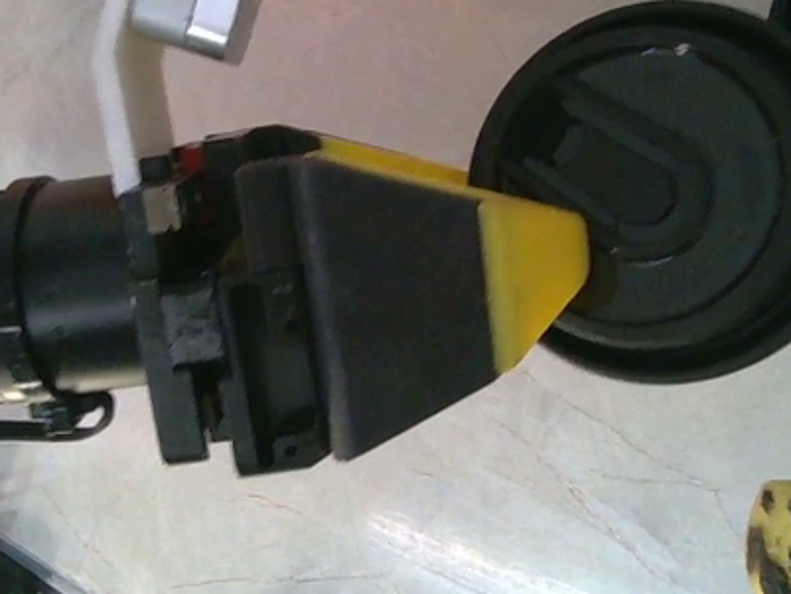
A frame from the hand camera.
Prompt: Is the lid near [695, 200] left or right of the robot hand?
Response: right

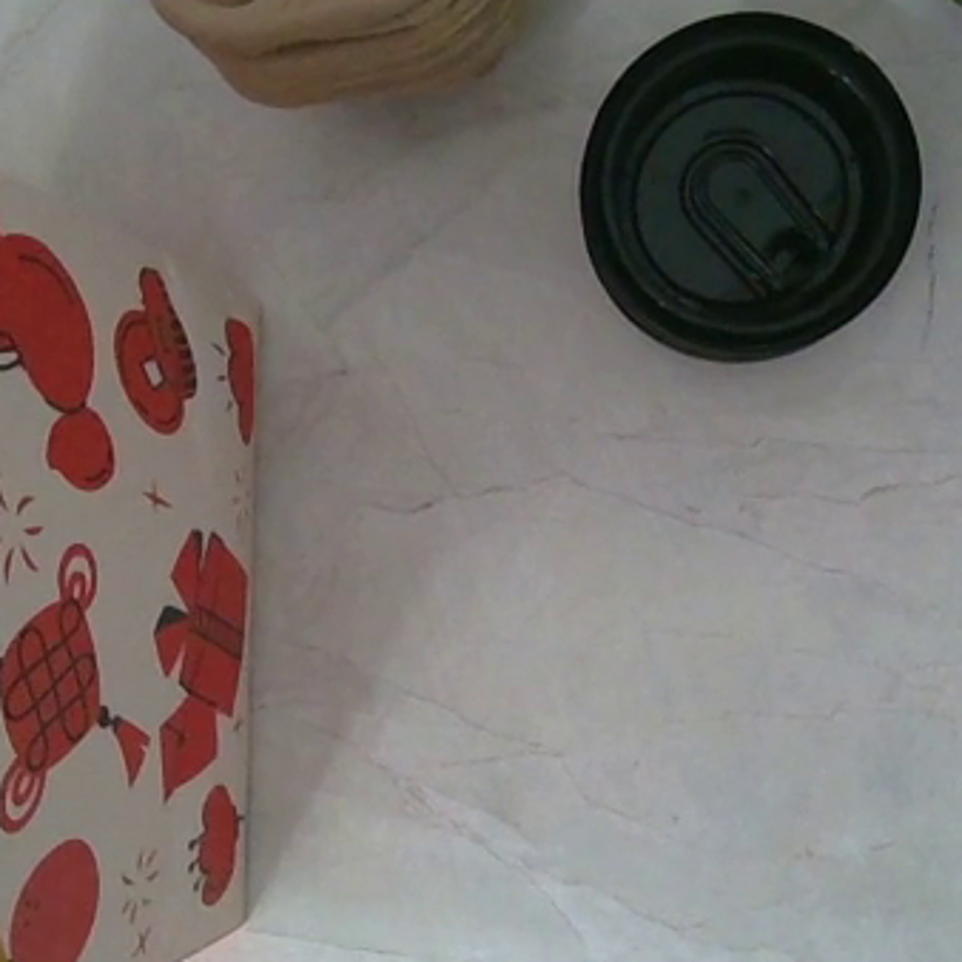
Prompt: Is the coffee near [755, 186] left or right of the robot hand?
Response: right

